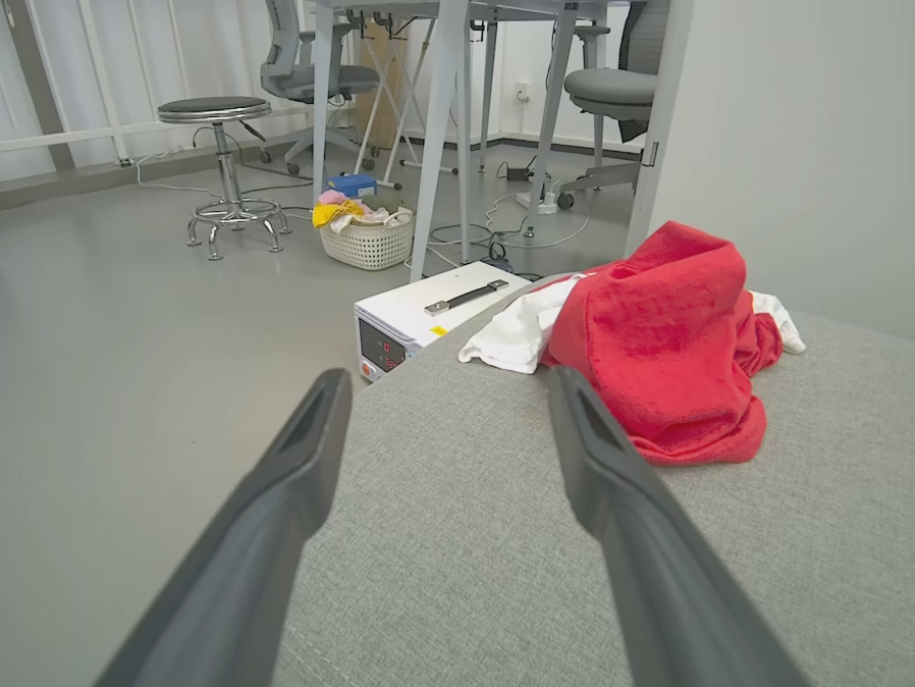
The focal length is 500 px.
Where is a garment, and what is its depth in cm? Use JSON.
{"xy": [661, 334], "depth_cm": 28.8}
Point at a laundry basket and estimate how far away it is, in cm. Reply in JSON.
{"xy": [372, 246], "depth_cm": 144.8}
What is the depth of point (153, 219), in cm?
215.1
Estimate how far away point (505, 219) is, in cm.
202.8
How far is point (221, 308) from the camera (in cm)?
137.9
